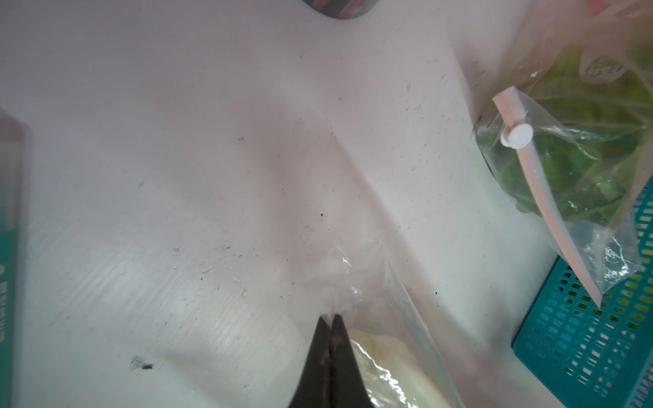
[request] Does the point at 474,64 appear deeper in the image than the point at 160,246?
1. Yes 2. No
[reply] 1.
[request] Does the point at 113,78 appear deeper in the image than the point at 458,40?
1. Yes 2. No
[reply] 2.
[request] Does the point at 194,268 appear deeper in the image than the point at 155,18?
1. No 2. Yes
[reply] 2.
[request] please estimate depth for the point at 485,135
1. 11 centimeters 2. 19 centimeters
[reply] 2.
